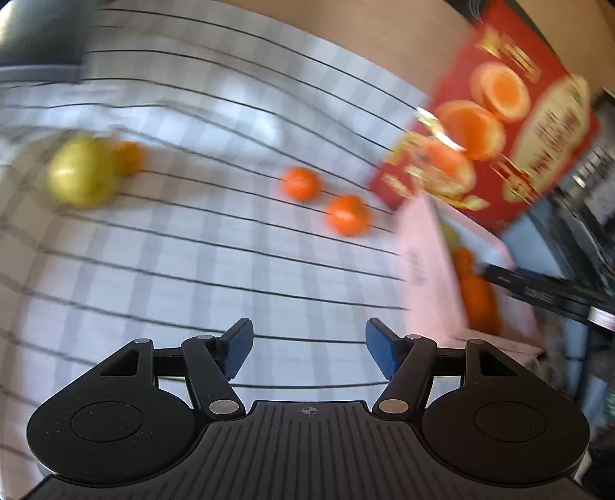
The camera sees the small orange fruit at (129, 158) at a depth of 22 cm.
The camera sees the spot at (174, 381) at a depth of 15 cm.
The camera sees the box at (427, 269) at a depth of 28 cm.
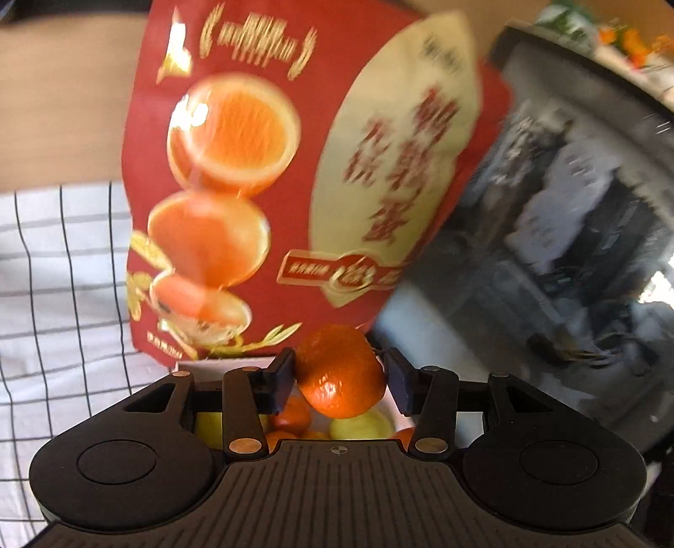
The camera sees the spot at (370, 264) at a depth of 25 cm.
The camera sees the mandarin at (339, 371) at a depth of 13 cm.
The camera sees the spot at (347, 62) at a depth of 15 cm.
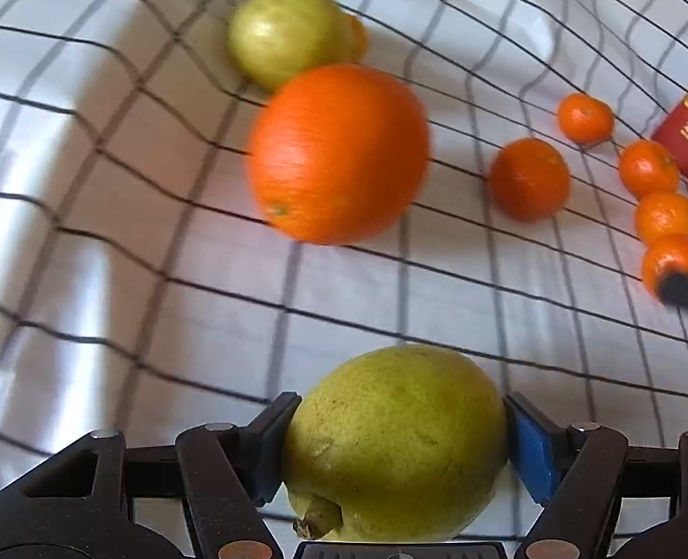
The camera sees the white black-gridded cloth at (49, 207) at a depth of 16 cm.
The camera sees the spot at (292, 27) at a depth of 23 cm.
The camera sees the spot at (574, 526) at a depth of 6 cm.
